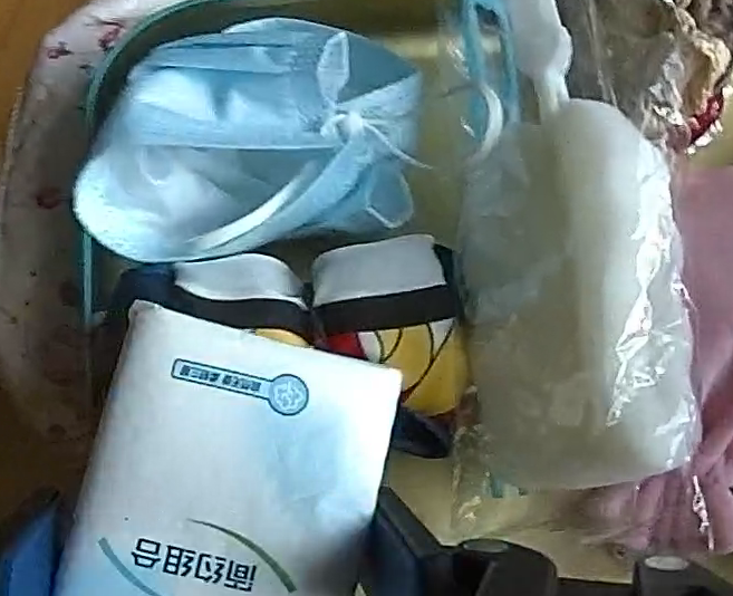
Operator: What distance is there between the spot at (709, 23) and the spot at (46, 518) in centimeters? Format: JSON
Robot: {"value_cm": 20.0}
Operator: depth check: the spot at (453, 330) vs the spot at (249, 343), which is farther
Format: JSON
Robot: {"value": "spot at (453, 330)"}
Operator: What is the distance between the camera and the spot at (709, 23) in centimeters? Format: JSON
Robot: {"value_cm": 20.5}
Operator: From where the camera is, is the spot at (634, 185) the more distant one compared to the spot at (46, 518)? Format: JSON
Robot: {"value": true}
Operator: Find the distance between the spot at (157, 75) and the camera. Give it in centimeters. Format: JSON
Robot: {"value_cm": 20.9}
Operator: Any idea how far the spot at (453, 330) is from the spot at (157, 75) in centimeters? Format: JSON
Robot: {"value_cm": 10.1}
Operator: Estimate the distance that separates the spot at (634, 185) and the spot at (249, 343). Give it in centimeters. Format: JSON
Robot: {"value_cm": 9.6}
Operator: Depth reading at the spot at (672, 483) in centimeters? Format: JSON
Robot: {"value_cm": 20.0}
